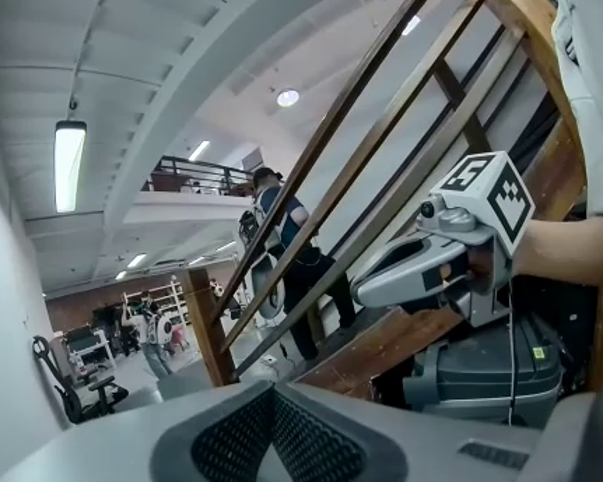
In camera coordinates, the point at <456, 246> has a depth of 0.6 ft.
Measured from the camera, the point at <109, 337> is 12.9 ft away.
The camera is separated from the point at <263, 197> by 4.9 ft.
Behind the point at <319, 375>, at a greater camera distance, sits the point at <207, 361>, by 0.9 ft.
